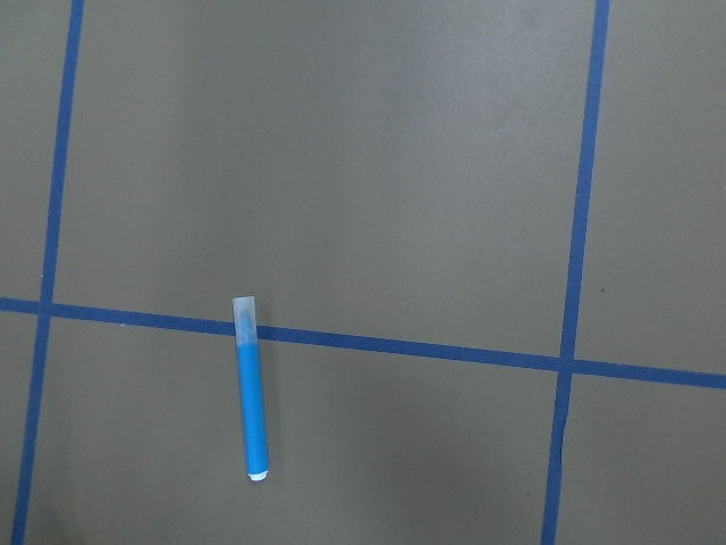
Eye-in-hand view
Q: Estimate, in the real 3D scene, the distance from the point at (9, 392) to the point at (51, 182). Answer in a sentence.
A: Measured in 3D, the distance from the point at (9, 392) to the point at (51, 182) is 165 millimetres.
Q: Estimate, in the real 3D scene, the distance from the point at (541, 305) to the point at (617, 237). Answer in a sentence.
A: Measured in 3D, the distance from the point at (541, 305) to the point at (617, 237) is 74 millimetres.
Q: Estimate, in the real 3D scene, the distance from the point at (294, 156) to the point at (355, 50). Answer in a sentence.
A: Measured in 3D, the distance from the point at (294, 156) to the point at (355, 50) is 92 millimetres.
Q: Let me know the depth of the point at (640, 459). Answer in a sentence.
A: The range from the camera to the point at (640, 459) is 375 millimetres.
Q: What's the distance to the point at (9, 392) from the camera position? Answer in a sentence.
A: From where the picture was taken, the point at (9, 392) is about 401 millimetres away.
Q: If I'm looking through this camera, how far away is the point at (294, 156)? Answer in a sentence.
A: The distance between the camera and the point at (294, 156) comes out to 395 millimetres.
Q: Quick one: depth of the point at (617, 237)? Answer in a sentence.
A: From where the picture was taken, the point at (617, 237) is about 380 millimetres away.
